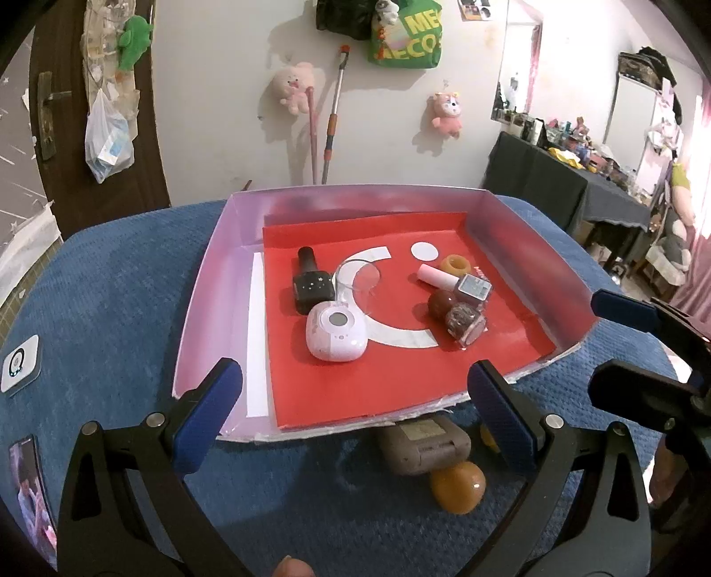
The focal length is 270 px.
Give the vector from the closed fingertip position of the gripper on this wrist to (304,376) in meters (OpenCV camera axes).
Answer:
(-0.035, 0.032, 0.059)

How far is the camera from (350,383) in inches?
7.42

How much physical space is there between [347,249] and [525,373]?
0.712 feet

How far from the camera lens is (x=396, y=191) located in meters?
0.296

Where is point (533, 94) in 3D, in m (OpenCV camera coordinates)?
(1.110, -1.166, 1.100)

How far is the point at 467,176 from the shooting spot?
4.765 ft

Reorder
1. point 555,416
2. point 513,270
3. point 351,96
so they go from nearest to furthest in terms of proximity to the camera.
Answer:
point 555,416 < point 513,270 < point 351,96

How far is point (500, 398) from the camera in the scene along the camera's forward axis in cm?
7.8

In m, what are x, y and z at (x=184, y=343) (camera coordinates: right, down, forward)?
(-0.089, 0.032, 0.123)

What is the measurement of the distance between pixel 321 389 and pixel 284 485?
2.89 inches

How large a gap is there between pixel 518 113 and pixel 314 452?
71.42 inches

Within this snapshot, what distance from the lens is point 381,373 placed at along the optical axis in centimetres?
19.6

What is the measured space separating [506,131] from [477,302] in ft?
5.226

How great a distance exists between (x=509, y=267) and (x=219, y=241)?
313 mm

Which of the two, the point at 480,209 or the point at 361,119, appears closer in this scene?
the point at 480,209

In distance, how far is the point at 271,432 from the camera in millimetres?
154

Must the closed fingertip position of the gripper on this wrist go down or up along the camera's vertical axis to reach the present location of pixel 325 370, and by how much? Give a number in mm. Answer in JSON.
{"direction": "down", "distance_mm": 29}

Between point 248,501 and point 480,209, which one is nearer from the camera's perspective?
point 248,501

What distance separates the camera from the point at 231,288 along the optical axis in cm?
24.3

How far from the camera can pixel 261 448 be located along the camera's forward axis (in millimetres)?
147

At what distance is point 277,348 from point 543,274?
270 mm

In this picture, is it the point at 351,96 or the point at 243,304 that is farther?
the point at 351,96

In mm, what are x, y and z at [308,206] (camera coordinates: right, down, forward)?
(-48, -84, 287)

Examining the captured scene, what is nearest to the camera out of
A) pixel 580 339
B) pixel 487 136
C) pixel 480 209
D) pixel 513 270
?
pixel 580 339

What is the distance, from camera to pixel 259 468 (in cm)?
13.7

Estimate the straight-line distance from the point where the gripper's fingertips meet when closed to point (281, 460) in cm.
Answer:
8.9

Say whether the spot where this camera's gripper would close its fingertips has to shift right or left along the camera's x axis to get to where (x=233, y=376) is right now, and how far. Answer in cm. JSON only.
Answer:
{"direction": "left", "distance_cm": 4.8}
